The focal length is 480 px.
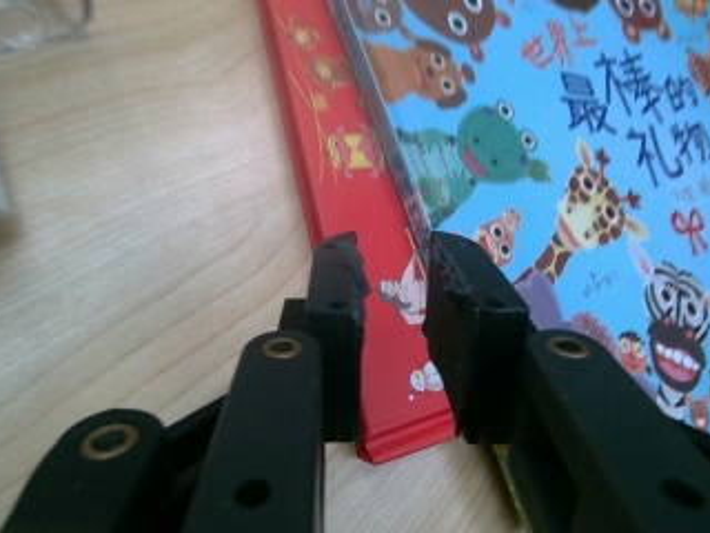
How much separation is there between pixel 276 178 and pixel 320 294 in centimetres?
8.9

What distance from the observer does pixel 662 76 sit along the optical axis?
235mm

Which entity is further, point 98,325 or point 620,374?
point 98,325

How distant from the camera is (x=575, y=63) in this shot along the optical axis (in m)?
0.21

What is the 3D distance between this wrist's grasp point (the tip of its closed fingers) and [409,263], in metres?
0.05

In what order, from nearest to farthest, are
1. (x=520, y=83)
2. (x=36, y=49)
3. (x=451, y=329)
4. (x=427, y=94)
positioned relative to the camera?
(x=451, y=329) → (x=36, y=49) → (x=427, y=94) → (x=520, y=83)

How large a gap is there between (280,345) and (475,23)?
0.550 feet

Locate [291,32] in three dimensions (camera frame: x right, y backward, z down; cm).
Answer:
(-2.2, -16.4, -8.0)

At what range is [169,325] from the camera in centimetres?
13.6

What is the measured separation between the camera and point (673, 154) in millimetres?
224

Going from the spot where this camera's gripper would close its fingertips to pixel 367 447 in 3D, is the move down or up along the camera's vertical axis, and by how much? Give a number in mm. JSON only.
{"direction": "down", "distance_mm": 52}

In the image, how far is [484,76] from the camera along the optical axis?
18.3 cm

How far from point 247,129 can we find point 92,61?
0.05 meters

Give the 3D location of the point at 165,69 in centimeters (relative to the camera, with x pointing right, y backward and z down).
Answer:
(-6.1, -15.4, -6.3)

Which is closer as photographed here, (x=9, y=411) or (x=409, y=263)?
(x=9, y=411)

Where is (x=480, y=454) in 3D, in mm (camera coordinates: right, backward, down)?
(44, -168, 66)

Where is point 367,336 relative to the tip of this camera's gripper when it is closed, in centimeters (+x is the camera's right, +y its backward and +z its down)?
(-0.4, -3.7, 2.0)

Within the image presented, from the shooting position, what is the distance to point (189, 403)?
134 millimetres

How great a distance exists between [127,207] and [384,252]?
8.0 cm

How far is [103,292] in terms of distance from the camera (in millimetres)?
131

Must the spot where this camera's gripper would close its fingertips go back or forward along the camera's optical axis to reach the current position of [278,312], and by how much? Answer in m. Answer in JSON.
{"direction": "forward", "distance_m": 0.039}

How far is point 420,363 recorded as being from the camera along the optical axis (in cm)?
15.5

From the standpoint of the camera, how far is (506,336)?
77mm

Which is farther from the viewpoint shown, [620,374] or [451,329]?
[451,329]

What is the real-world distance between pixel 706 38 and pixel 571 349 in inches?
11.06

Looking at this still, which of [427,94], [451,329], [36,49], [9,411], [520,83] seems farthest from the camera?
[520,83]

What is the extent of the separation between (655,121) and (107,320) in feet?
0.79
